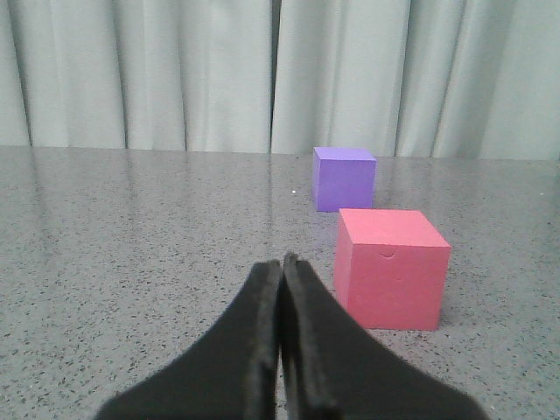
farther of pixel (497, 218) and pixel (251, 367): pixel (497, 218)
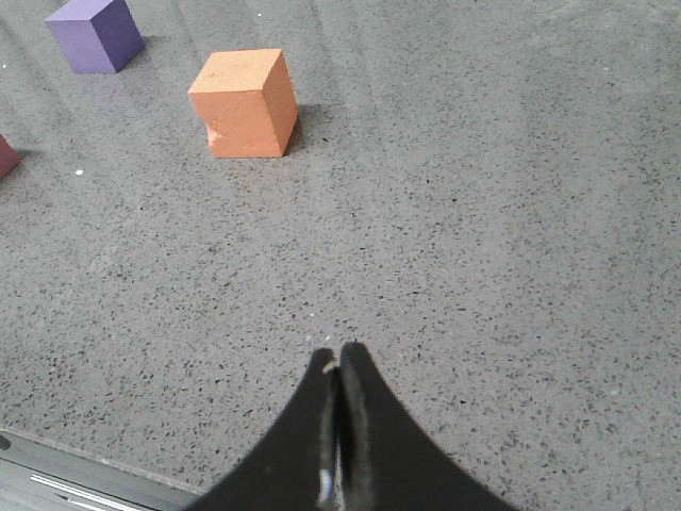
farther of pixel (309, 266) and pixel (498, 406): pixel (309, 266)
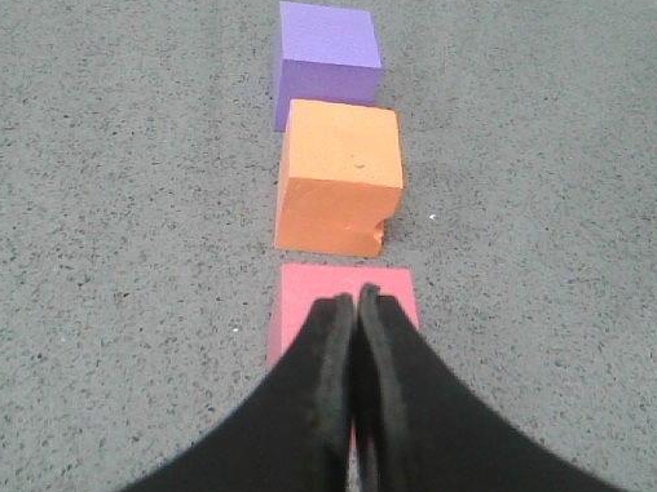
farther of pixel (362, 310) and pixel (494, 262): pixel (494, 262)
